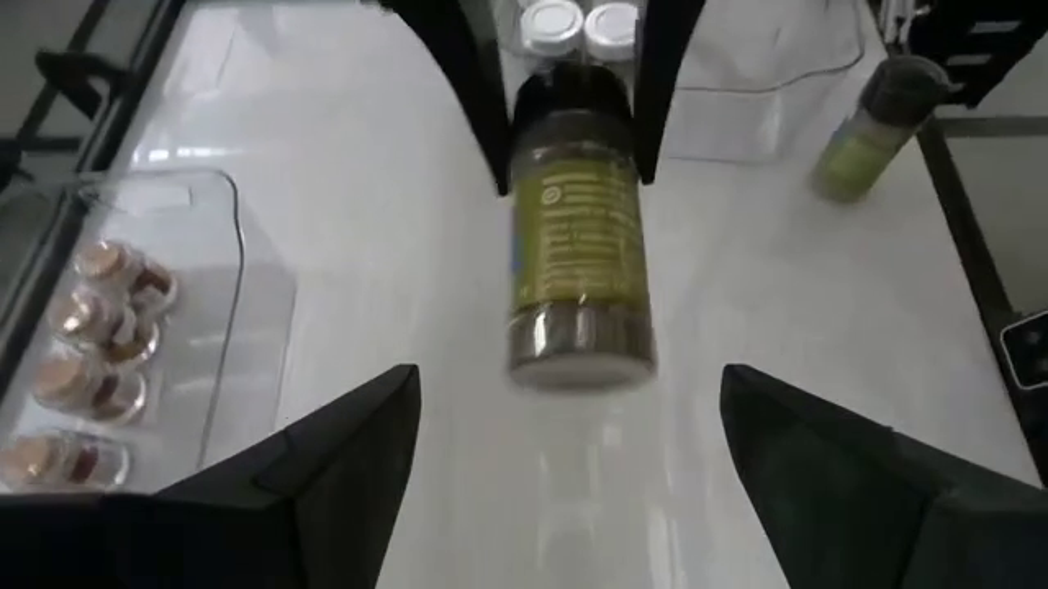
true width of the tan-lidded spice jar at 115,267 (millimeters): 33
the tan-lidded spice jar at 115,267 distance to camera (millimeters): 373
